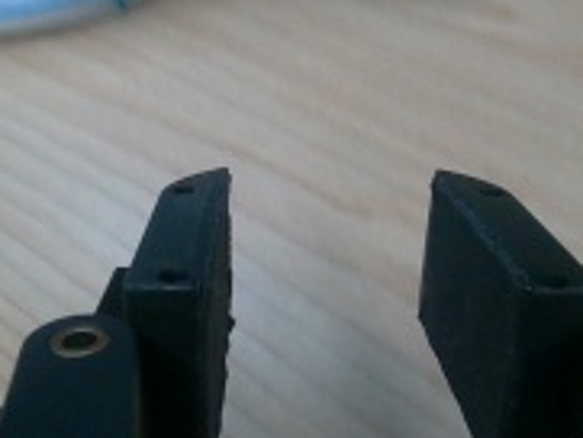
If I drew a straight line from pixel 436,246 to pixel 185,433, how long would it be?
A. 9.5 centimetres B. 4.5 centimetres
B.
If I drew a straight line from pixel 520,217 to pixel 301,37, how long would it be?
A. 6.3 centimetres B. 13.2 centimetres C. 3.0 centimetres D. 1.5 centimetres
B.
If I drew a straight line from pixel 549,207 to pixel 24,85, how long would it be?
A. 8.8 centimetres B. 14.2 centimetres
B.
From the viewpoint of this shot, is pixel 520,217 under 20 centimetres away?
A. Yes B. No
A.
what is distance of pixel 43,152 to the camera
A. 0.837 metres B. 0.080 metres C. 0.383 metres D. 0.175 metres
D.
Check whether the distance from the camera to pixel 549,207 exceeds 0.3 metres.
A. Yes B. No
B.
